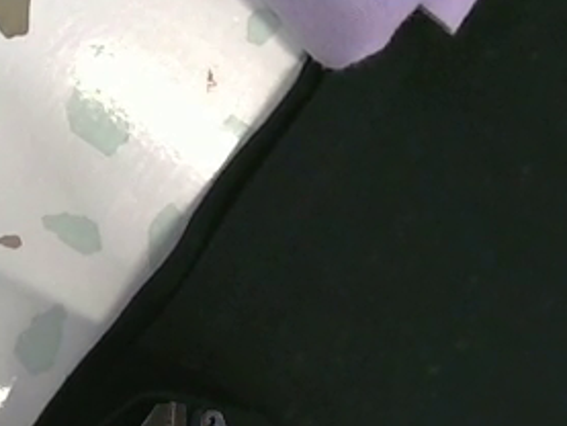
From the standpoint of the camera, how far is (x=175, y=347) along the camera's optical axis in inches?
7.26

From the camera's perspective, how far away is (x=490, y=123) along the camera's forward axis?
20.4 cm

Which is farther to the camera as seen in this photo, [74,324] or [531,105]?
[531,105]

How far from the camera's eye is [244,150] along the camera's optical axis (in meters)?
0.183

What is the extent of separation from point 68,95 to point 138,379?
6.6 centimetres

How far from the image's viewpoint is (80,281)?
17.4 centimetres

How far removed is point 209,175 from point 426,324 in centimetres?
7.1

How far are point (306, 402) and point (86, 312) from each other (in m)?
0.061

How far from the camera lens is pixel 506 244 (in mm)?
213

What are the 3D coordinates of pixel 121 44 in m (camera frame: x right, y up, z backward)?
(-0.034, 0.035, -0.169)

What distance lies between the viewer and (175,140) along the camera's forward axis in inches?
6.96

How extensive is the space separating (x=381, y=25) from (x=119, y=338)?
88 millimetres

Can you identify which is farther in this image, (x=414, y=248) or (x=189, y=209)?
(x=414, y=248)

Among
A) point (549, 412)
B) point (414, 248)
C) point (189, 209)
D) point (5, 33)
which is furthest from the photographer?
point (549, 412)

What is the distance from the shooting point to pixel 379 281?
7.91 inches

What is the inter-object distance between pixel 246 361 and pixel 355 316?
3.0cm

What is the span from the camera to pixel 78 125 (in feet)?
0.553

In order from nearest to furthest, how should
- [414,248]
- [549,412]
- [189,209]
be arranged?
[189,209], [414,248], [549,412]

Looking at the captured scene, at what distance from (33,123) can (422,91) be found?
0.090 m

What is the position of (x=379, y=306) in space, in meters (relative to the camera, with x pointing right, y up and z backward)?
(0.024, -0.024, -0.202)

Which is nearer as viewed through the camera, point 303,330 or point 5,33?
point 5,33

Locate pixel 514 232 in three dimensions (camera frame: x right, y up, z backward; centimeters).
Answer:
(6.0, -0.6, -21.3)

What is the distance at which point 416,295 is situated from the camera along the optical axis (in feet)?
0.675
